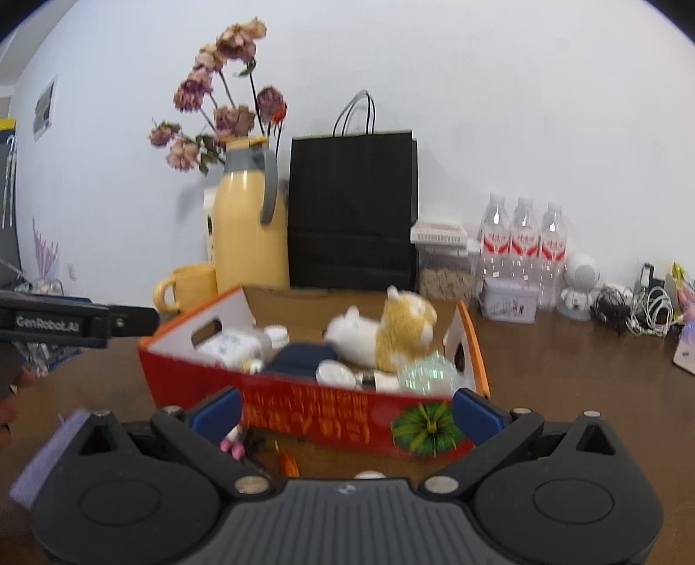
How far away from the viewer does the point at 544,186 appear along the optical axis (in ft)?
1.806

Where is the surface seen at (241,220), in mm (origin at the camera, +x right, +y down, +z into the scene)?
(-178, -156, 504)

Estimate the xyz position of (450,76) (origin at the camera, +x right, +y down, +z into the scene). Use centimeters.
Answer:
(21.7, -50.5, 52.7)

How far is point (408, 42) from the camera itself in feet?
1.700

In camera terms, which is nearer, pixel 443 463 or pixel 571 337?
pixel 443 463

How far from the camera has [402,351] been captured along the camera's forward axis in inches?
13.17

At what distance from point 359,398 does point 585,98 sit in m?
0.765

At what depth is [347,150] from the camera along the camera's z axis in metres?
0.559

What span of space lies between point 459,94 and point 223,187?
1.692 feet

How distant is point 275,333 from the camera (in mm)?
445

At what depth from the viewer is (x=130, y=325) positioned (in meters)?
0.168

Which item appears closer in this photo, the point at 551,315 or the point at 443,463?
the point at 443,463

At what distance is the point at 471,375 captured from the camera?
0.862 feet

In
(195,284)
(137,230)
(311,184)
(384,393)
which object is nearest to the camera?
(384,393)

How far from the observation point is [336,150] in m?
0.567

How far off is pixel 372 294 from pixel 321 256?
9.13 inches

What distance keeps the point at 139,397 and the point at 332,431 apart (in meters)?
0.239
